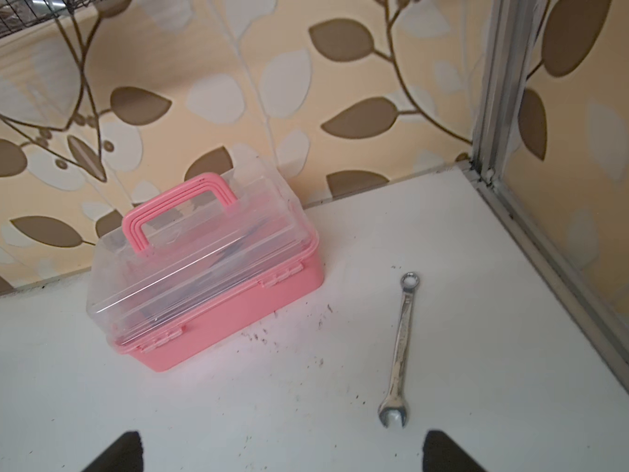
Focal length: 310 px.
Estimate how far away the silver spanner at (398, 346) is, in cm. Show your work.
Physical span ~ 16.2 cm
Opposite edges: (392, 419), (404, 274)
Apparent span = sqrt((404 - 392)**2 + (419 - 274)**2) = 145 px
Distance = focal length * physical span / apparent span = 310 * 16.2 / 145 = 34.6 cm
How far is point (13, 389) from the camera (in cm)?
48.6
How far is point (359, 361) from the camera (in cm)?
33.8
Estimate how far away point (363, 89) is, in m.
0.438
